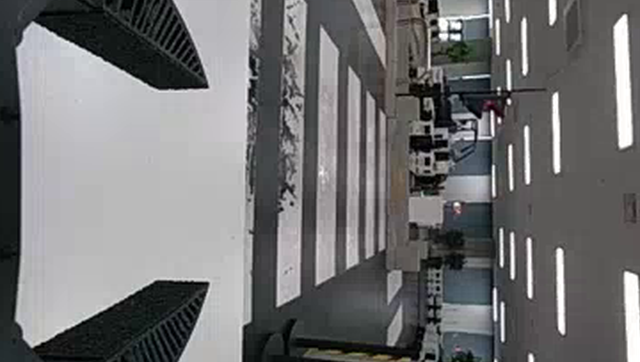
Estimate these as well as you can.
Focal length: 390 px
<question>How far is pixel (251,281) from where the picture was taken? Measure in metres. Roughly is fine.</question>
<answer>2.2 metres</answer>
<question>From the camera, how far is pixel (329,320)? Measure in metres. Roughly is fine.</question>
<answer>3.6 metres</answer>
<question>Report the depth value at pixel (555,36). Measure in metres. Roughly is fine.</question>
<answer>5.8 metres</answer>
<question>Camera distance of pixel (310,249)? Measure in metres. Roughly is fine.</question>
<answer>3.1 metres</answer>
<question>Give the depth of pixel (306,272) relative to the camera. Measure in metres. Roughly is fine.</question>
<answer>3.0 metres</answer>
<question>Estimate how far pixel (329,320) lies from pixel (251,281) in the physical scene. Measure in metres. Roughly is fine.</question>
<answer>1.6 metres</answer>
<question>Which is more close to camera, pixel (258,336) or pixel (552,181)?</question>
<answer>Pixel (258,336)</answer>
